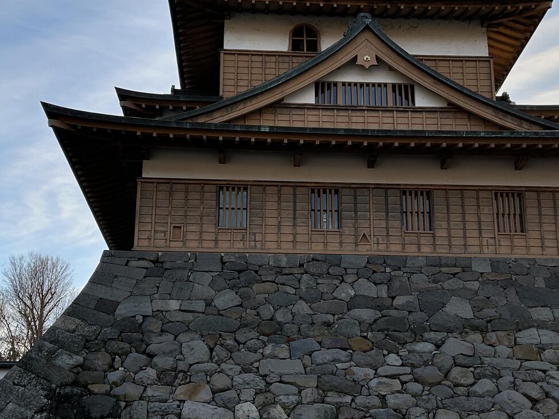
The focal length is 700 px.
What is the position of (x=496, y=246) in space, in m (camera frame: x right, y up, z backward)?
(3.81, -0.64, -12.22)

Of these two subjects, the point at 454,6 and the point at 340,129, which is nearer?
the point at 340,129

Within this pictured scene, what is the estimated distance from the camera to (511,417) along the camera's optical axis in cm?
1020

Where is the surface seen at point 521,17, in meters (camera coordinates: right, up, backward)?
(5.35, 4.24, -15.46)

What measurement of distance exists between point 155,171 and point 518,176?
6.42 m

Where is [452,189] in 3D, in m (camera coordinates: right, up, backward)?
(3.08, 0.36, -12.41)

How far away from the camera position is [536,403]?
10.4m

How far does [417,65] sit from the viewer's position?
13.2 m

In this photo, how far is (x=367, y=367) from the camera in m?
10.6

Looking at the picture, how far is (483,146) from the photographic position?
12.0m

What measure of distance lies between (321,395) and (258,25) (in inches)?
334

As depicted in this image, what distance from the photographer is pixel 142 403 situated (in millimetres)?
10088

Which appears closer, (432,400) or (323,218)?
(432,400)

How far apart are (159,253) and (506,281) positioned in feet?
19.2

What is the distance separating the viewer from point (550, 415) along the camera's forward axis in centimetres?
1027

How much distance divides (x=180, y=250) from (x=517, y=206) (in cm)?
601

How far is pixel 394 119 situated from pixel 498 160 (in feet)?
6.68

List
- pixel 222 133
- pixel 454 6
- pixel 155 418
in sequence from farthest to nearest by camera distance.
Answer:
pixel 454 6
pixel 222 133
pixel 155 418

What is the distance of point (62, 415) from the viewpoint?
32.4 feet

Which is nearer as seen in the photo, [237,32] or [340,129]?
[340,129]

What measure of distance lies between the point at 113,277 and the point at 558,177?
799cm

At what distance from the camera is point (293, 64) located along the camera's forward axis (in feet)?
49.4

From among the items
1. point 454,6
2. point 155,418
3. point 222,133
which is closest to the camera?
point 155,418
